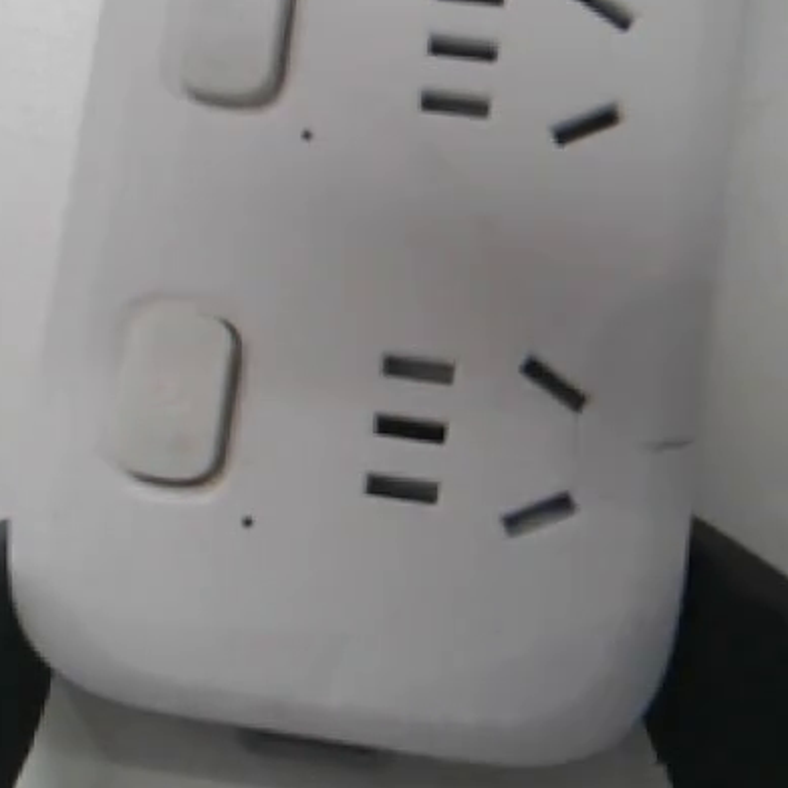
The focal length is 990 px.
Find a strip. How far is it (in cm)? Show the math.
Pixel: (361, 591)
Opposite edges: (54, 286), (699, 353)
Span in pixels = √((699 − 54)² + (353 − 286)²) = 648 px
Real span ≈ 6.6 cm
Distance = focal length × real span ÷ span in pixels = 990 × 6.6 ÷ 648 = 10.1 cm
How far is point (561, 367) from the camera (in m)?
0.099
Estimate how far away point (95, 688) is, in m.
0.099
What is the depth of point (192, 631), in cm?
9.7
